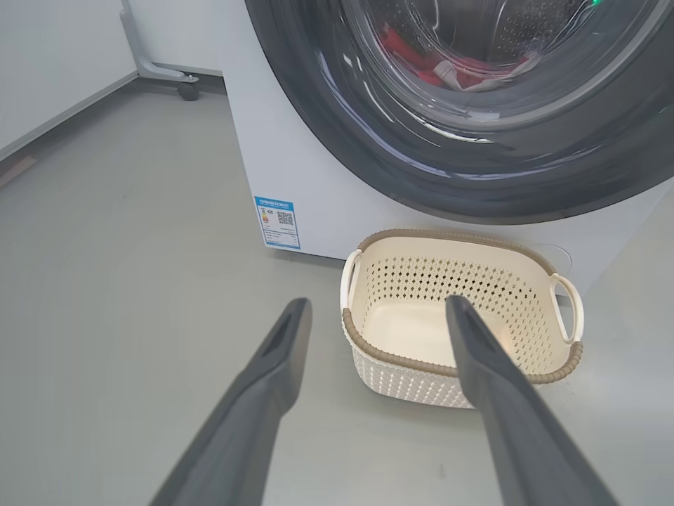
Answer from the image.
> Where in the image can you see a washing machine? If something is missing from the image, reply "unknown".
<324, 183>
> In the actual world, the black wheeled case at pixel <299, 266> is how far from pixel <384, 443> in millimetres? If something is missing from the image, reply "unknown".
unknown
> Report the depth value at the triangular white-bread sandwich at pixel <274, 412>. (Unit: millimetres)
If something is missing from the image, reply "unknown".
unknown
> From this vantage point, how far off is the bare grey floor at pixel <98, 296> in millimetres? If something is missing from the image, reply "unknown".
599 mm.
